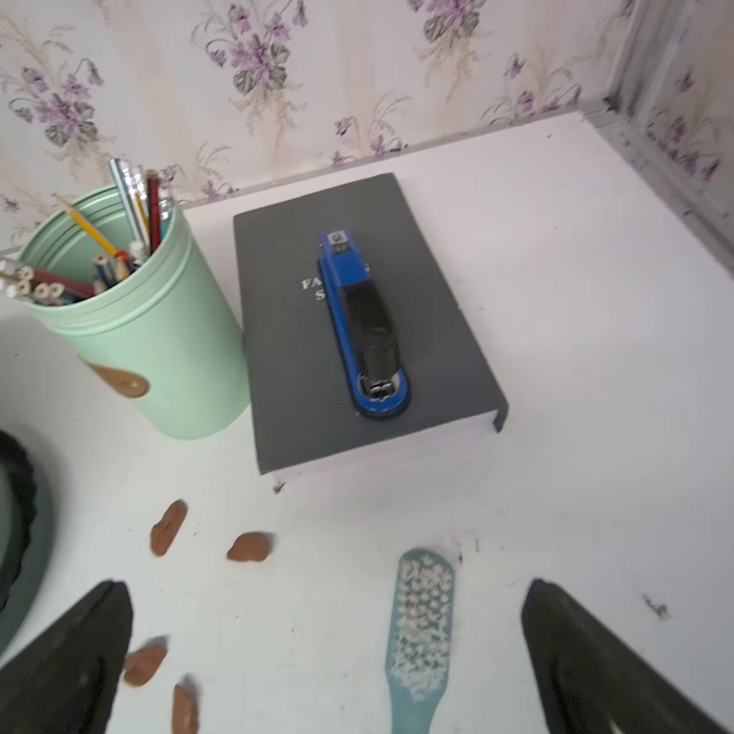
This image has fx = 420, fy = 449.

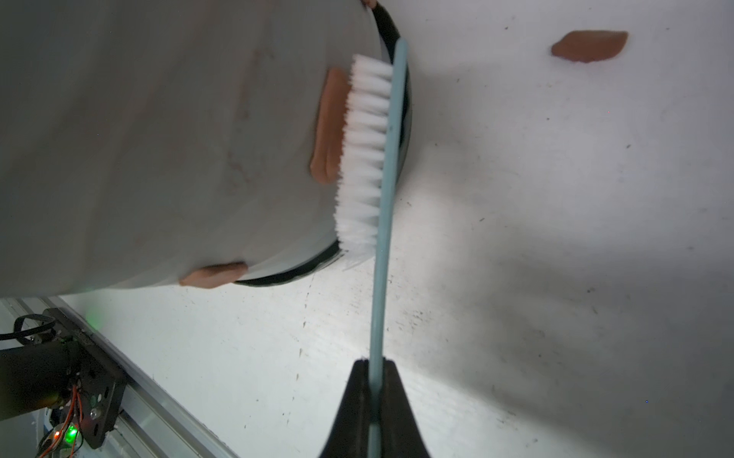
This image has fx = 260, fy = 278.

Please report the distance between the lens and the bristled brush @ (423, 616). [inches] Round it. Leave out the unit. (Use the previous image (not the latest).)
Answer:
10
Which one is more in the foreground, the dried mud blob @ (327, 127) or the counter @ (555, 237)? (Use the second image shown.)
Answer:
dried mud blob
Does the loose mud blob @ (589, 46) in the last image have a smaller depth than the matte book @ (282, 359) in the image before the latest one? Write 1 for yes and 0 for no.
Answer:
1
